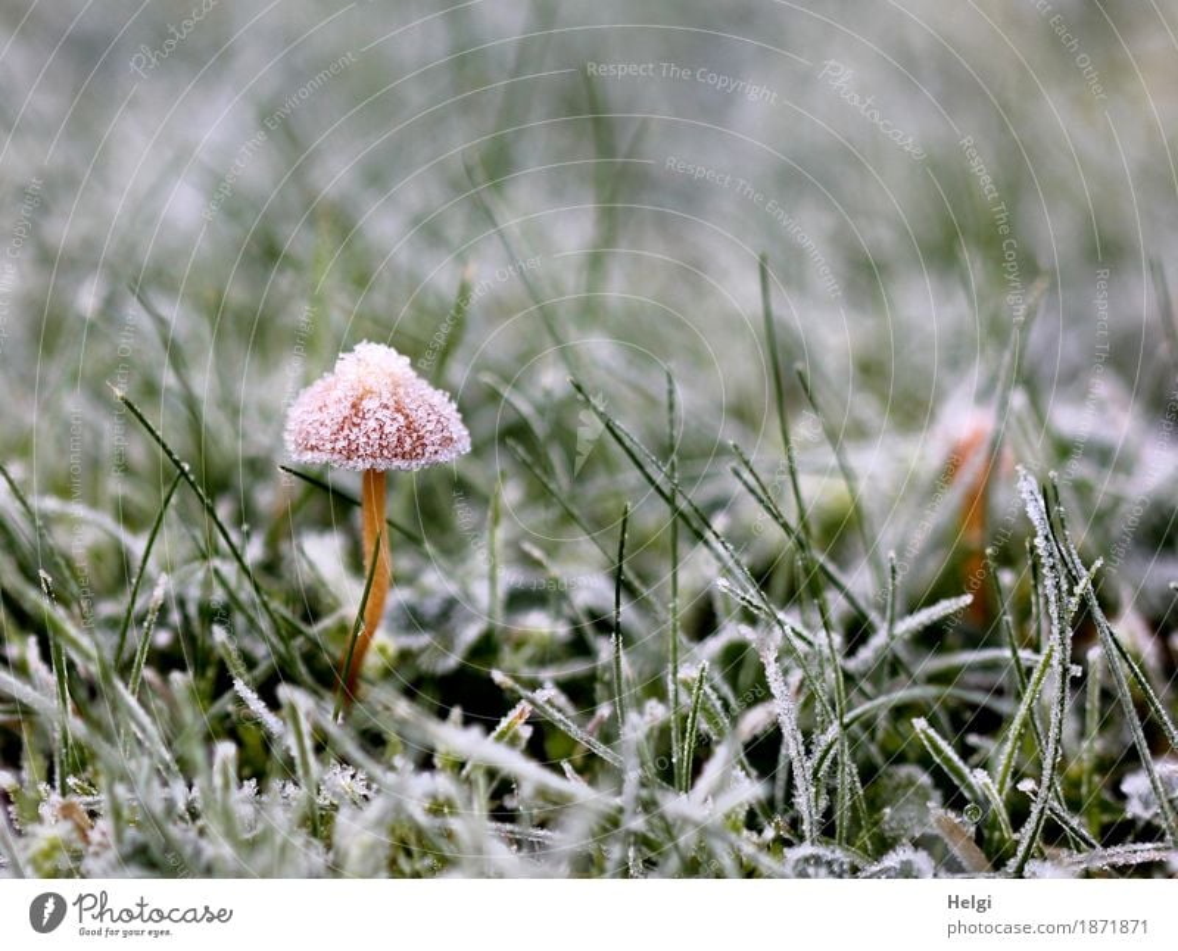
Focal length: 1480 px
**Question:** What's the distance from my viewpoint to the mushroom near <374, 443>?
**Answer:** 18.4 centimeters or so.

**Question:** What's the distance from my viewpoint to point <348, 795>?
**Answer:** 18.7 centimeters or so.

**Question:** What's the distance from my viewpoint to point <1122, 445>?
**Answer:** 25.6 centimeters or so.

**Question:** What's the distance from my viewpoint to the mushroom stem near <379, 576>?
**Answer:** 20.4 centimeters or so.

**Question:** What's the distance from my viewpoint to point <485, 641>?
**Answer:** 22.1 centimeters or so.

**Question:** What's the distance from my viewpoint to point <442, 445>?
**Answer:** 18.9 centimeters or so.

